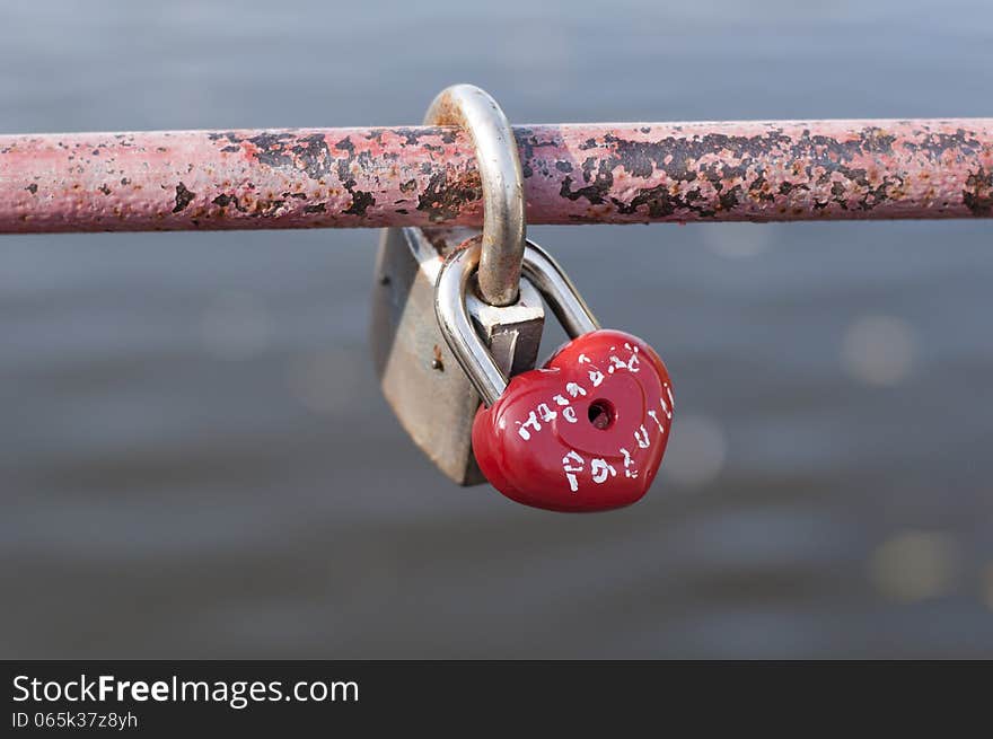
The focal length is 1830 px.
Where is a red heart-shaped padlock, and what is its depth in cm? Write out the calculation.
Location: (579, 427)
Edge pixels: (491, 481), (667, 372)
Apparent size = √((667 - 491)² + (481 - 372)²) = 207 px
Real size ≈ 4.4 cm
Depth = focal length · real size / apparent size = 1830 · 4.4 / 207 = 38.9 cm
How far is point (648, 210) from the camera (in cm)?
37.4
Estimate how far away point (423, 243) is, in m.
0.43
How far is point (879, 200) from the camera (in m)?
0.38
